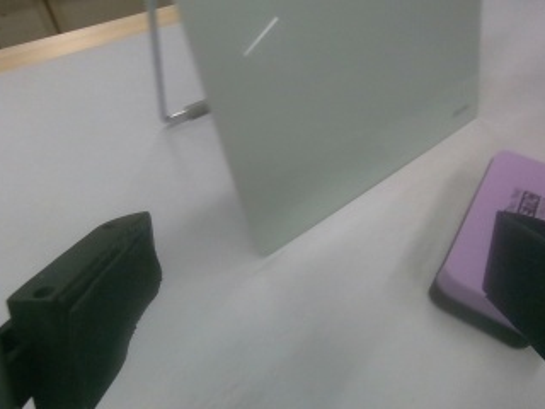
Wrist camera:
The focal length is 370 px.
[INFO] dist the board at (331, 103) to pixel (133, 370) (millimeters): 163
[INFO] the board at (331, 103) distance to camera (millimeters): 199
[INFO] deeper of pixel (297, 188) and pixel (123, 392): pixel (297, 188)
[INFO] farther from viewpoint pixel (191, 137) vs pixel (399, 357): pixel (191, 137)
